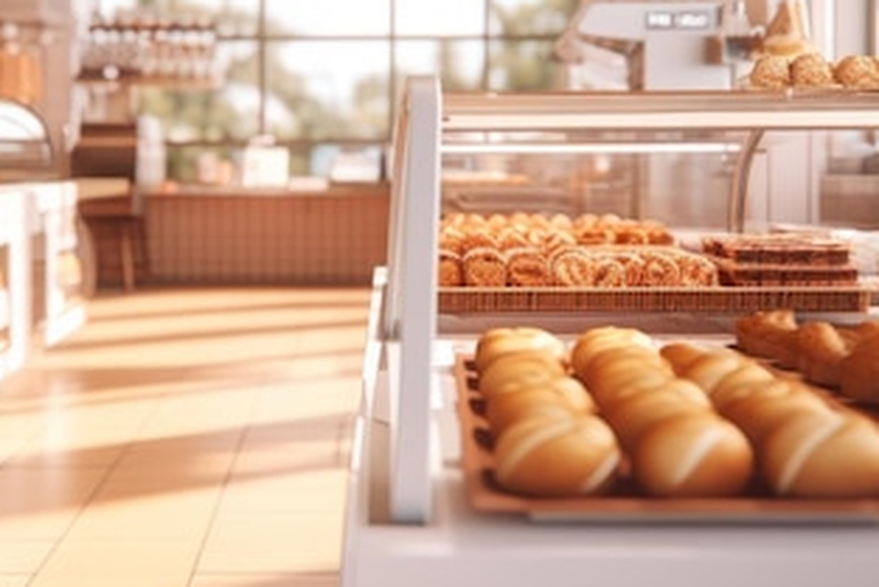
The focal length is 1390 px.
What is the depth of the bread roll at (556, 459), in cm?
129.8
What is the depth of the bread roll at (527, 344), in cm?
184.1
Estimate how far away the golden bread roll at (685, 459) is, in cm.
128.6
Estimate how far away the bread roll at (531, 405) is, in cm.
145.3
